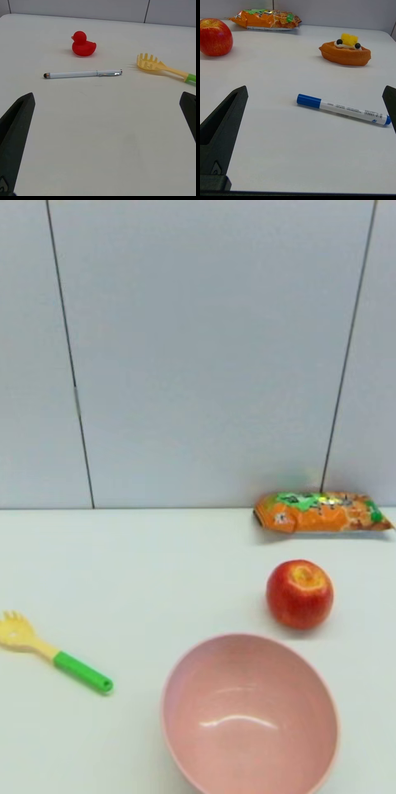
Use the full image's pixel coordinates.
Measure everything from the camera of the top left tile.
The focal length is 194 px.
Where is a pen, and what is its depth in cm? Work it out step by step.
Location: (83, 74)
Opposite edges: (43, 76), (122, 73)
Apparent size = √((122 - 43)² + (76 - 73)²) = 79 px
Physical size ≈ 14.0 cm
Depth = focal length × physical size / apparent size = 194 × 14.0 / 79 = 34.4 cm
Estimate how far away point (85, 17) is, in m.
0.582
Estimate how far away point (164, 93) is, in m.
0.322
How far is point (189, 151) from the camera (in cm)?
23.5
